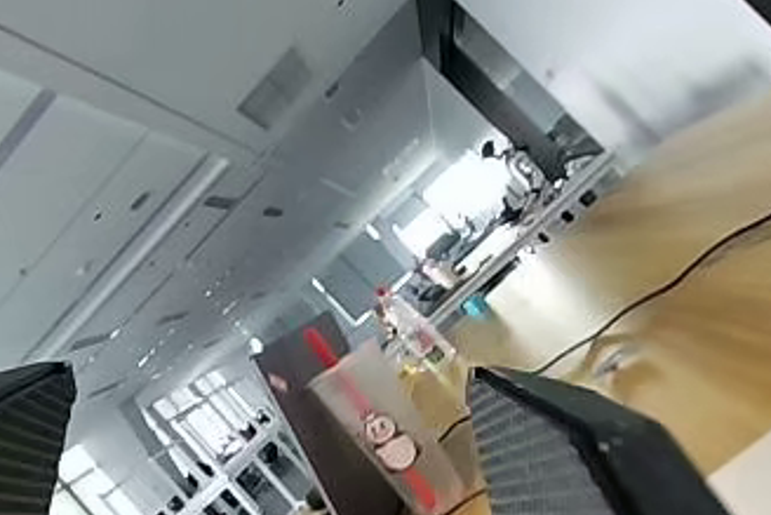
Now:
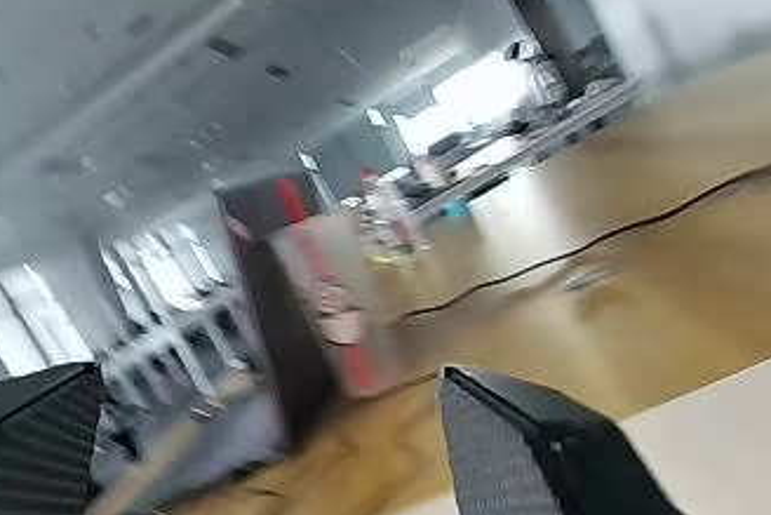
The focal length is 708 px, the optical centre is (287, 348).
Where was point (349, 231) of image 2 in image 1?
[378, 354]
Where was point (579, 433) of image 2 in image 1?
on the gripper
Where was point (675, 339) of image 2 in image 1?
[712, 407]
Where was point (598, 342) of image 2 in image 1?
hidden
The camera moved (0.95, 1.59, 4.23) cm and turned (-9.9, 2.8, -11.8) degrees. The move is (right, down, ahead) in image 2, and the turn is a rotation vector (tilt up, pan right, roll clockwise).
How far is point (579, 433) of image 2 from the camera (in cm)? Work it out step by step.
In image 1: it moves with the camera, so can't triangulate
Depth by eye ~ 7.1 cm
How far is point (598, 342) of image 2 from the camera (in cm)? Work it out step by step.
In image 1: hidden, so can't triangulate
Depth by eye ~ 50.4 cm
